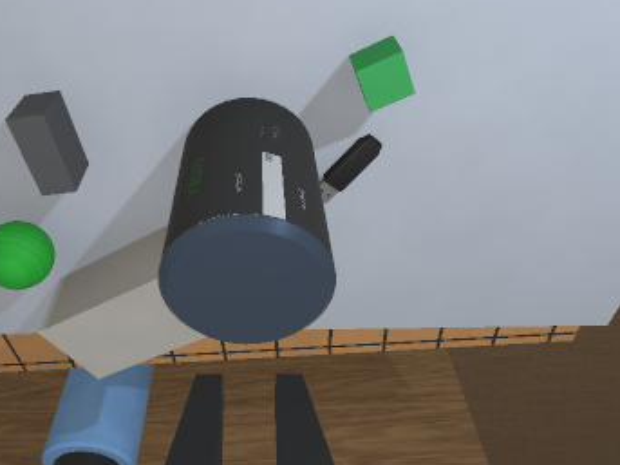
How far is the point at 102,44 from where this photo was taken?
245mm

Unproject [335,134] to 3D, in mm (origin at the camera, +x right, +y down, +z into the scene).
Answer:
(12, -54, 291)

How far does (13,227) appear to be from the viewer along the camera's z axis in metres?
0.28

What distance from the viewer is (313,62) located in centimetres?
26.4

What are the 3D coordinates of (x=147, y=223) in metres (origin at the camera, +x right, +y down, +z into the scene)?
(-0.105, -0.006, 0.316)

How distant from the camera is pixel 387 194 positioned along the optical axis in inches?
12.60

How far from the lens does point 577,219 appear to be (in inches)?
13.64

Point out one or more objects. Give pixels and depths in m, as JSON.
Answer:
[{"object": "ball", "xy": [17, 256], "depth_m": 0.277}, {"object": "block", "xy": [49, 142], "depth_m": 0.244}, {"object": "can", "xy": [248, 227], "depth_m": 0.188}, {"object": "USB stick", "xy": [349, 167], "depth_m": 0.295}]

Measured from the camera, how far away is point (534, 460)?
1.99 m

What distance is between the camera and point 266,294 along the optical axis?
0.21m

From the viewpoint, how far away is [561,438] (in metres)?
1.90
